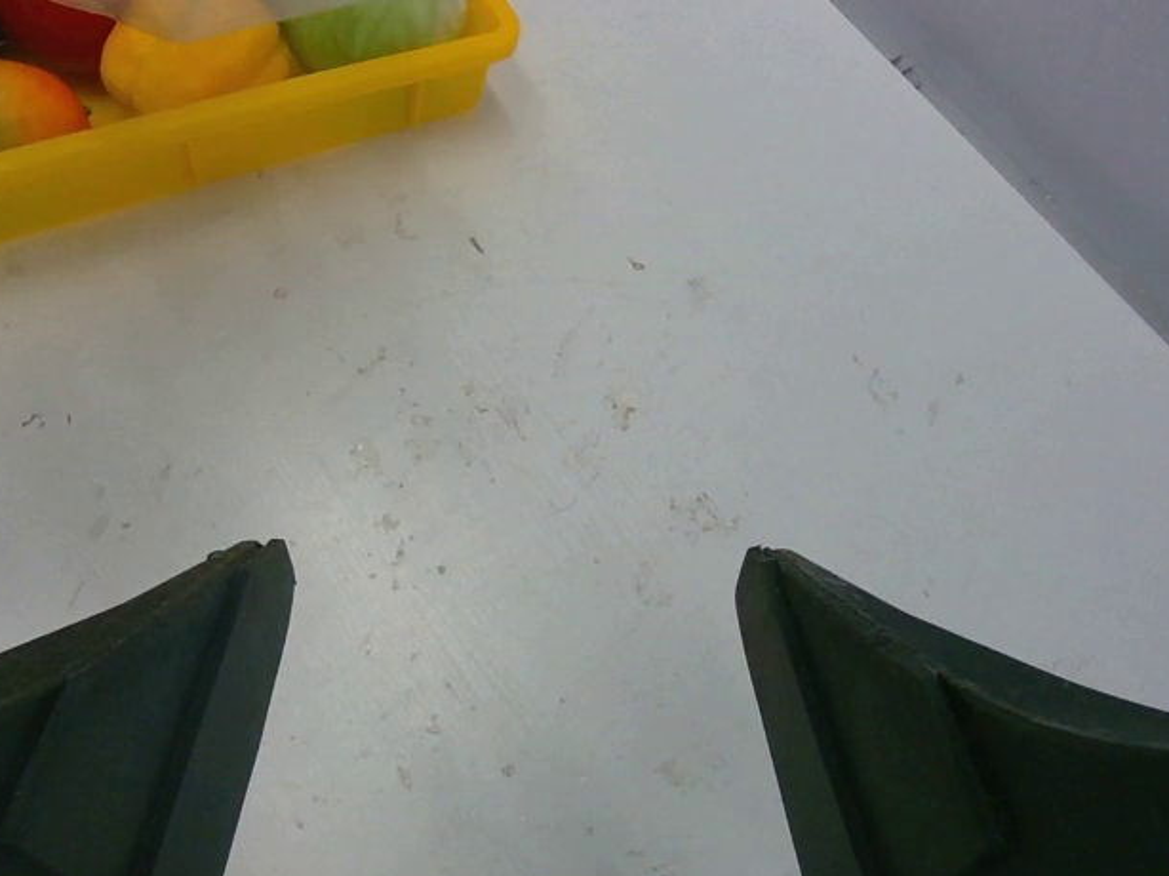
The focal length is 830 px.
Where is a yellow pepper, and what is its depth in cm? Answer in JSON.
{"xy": [162, 75], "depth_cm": 39.3}
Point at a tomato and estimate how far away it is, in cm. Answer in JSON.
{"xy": [67, 39], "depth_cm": 40.5}
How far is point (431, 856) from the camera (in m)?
0.344
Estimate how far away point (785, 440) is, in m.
0.453
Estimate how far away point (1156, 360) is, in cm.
52.8
